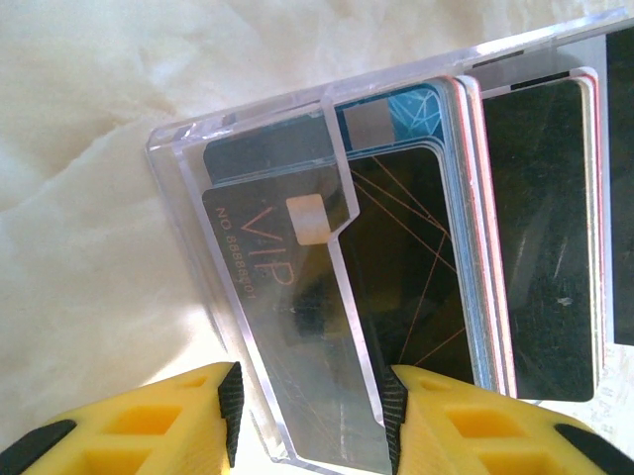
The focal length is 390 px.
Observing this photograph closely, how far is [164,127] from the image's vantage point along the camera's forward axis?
0.09 metres

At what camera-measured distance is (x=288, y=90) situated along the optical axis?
0.11m

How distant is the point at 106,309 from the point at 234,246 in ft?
0.11

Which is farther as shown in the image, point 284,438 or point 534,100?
point 284,438

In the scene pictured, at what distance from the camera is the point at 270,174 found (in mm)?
82

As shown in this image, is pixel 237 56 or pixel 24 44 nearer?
pixel 24 44

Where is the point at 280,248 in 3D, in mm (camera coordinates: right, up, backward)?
(-7, -2, -87)

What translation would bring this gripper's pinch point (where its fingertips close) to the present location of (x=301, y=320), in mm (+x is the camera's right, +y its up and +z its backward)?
(-3, 16, 2)

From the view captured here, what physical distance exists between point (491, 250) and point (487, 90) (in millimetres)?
36

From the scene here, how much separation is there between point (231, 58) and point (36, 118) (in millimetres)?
48

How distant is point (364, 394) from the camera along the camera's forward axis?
0.299 feet

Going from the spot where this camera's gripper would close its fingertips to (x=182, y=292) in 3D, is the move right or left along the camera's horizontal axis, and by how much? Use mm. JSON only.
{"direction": "left", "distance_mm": 33}

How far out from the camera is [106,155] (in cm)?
8.6

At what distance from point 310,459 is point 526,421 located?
6.8 centimetres

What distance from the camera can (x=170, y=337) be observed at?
0.10 meters

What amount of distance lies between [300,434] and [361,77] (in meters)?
0.11

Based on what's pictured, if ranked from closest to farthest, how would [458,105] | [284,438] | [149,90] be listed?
[458,105], [149,90], [284,438]

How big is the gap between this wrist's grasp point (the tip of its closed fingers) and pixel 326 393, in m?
0.006

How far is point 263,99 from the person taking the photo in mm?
109

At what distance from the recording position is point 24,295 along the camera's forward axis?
7.9 cm

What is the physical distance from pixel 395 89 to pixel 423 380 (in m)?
0.06

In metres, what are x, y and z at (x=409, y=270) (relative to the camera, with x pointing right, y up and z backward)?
(0.020, -0.006, -0.078)

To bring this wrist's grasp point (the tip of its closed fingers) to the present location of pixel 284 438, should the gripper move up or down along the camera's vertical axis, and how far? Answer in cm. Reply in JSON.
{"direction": "down", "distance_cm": 2.4}

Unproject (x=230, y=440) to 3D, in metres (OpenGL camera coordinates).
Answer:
(-0.017, -0.043, -0.083)

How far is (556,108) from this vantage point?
0.08 m

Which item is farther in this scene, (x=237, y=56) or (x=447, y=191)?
(x=237, y=56)

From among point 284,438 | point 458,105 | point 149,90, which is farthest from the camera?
point 284,438
